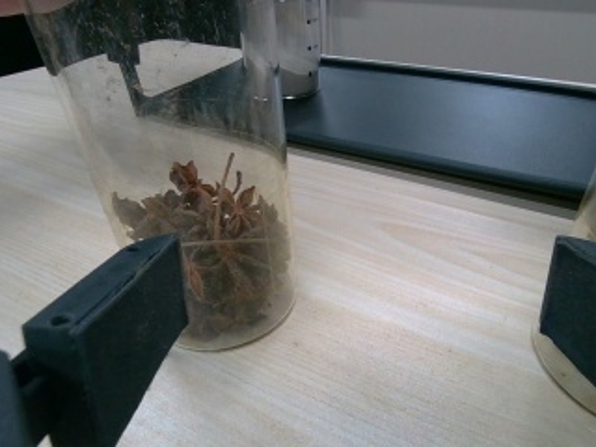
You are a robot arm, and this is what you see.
Between the point at 176,189 and the point at 587,38, the greater distance from the camera belongs to the point at 587,38.
Of the point at 79,291 and the star anise jar at 202,196, the camera is farther from the star anise jar at 202,196.
From the lens, the point at 568,261 is about 8.5 cm away.
